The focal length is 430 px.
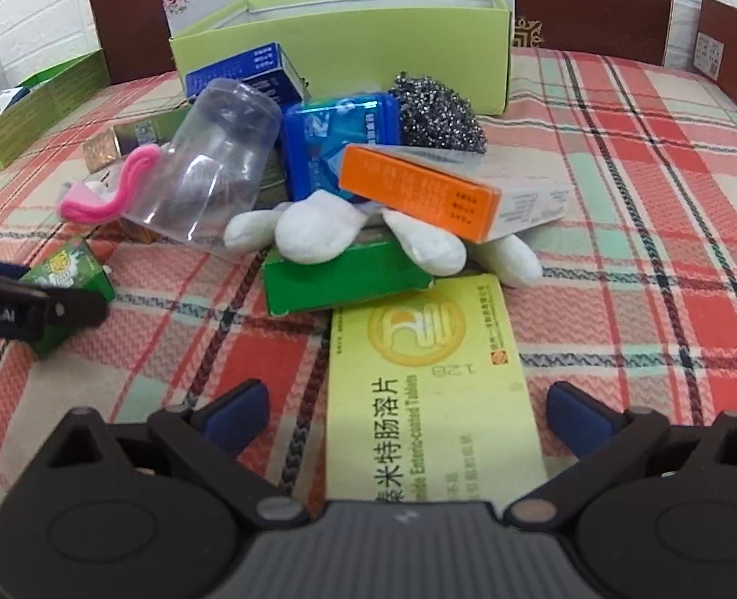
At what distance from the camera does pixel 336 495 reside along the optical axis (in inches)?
4.61

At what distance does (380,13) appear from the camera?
256 mm

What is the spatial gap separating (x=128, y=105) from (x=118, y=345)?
0.42 m

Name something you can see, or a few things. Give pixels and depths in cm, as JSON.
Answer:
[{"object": "yellow tablet box", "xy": [429, 367], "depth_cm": 14.3}]

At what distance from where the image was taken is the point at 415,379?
141 mm

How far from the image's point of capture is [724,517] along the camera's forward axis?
0.04 m

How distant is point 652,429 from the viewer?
7.2 centimetres

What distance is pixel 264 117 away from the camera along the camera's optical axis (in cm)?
18.4

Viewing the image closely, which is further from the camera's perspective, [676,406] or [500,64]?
[500,64]

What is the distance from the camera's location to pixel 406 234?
138 millimetres

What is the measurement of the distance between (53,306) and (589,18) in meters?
0.58

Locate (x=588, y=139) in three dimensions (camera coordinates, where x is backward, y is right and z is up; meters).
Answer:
(-0.276, 0.162, 0.118)

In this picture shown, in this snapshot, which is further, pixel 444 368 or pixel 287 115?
pixel 287 115

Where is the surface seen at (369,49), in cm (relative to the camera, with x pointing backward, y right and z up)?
(-27.9, -0.3, 18.1)

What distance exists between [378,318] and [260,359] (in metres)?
0.05

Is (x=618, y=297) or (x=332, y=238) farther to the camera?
(x=618, y=297)

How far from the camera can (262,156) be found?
0.19 metres

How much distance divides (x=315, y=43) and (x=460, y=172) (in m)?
0.21
